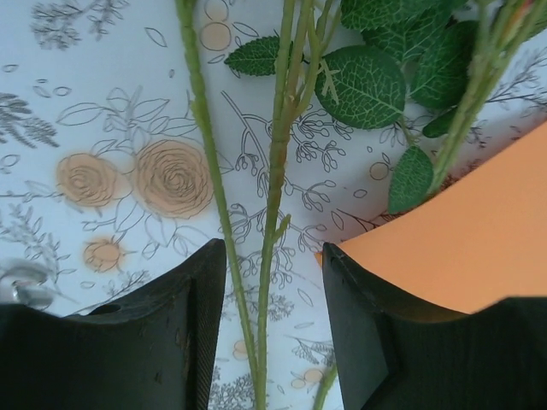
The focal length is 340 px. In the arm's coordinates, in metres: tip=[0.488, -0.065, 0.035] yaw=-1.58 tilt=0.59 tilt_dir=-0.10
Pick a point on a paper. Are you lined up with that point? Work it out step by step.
Paper: at (94, 74)
Going straight down, the gripper lands at: (271, 233)
Error right in the picture ≈ -0.075 m
Error up in the picture ≈ 0.074 m
Picture right, in the arm's axes = (cos(yaw), sin(yaw)) = (cos(-1.58), sin(-1.58)) = (-0.009, -1.000)
Picture up, in the arm's axes = (-sin(yaw), cos(yaw)) = (1.000, -0.009)
Move = error right × picture right + error up × picture up = -0.075 × (-0.009, -1.000) + 0.074 × (1.000, -0.009) = (0.075, 0.074) m
Target = tip + move = (0.488, -0.065) + (0.075, 0.074) = (0.563, 0.009) m
Distance to move = √(0.075² + 0.074²) = 0.105 m
Lined up (within 0.02 m)? 0.105 ≥ 0.02, so no
